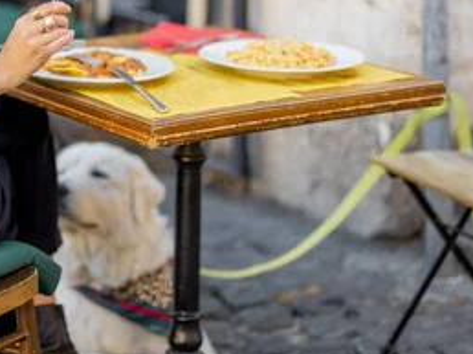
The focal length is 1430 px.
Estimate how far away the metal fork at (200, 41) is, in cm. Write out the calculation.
Edges: (163, 44), (248, 35)
Physical span ≈ 21.7 cm
Span in the image = √((248 - 163)² + (44 - 35)²) = 85 px
Distance = focal length · physical span / span in the image = 1430 · 21.7 / 85 = 365.1 cm
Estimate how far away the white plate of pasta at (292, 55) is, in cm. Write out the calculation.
Edges: (199, 57), (365, 58)
Physical span ≈ 38.8 cm
Span in the image = √((365 - 199)² + (58 - 57)²) = 166 px
Distance = focal length · physical span / span in the image = 1430 · 38.8 / 166 = 334.2 cm
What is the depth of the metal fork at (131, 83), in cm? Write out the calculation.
Edges: (80, 53), (167, 111)
Physical span ≈ 23.5 cm
Span in the image = √((167 - 80)² + (111 - 53)²) = 105 px
Distance = focal length · physical span / span in the image = 1430 · 23.5 / 105 = 320.0 cm
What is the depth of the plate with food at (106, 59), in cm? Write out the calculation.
Edges: (39, 70), (174, 69)
Physical span ≈ 31.6 cm
Span in the image = √((174 - 39)² + (70 - 69)²) = 135 px
Distance = focal length · physical span / span in the image = 1430 · 31.6 / 135 = 334.7 cm
